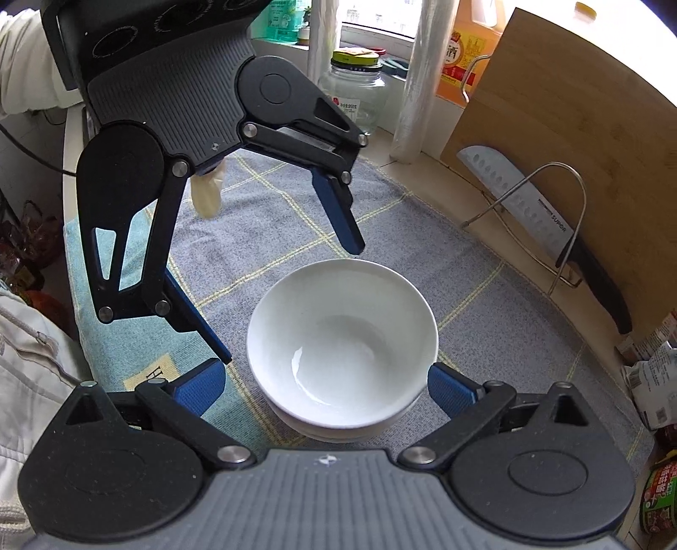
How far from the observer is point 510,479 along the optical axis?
0.138ft

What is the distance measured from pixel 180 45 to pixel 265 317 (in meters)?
0.152

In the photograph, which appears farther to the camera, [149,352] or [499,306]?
[499,306]

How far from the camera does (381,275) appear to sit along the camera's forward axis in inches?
7.36

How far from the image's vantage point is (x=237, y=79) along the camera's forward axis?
0.123m

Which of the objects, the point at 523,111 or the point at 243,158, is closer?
the point at 523,111

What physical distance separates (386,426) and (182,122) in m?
0.173

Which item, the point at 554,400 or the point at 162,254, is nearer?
the point at 554,400

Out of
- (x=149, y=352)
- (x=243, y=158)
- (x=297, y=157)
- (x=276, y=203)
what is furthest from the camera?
(x=243, y=158)

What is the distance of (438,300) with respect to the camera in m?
0.304

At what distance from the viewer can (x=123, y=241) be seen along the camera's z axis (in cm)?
11.3

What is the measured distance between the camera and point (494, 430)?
0.071 m

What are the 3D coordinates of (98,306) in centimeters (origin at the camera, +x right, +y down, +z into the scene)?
(-10.0, 0.8, 11.1)

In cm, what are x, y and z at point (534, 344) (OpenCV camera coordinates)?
(22.0, 5.9, 28.0)

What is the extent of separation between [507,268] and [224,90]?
0.350m

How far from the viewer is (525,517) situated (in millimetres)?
32

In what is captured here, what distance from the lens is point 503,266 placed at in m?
0.338

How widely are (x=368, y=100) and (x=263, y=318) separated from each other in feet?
1.339

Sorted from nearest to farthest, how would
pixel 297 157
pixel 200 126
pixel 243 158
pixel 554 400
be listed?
pixel 554 400
pixel 200 126
pixel 297 157
pixel 243 158

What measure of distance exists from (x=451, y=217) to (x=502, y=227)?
0.079m

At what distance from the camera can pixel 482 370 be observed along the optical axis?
0.856 feet

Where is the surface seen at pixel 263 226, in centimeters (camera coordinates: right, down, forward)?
(-7.2, -7.1, 34.3)

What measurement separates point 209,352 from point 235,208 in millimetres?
182
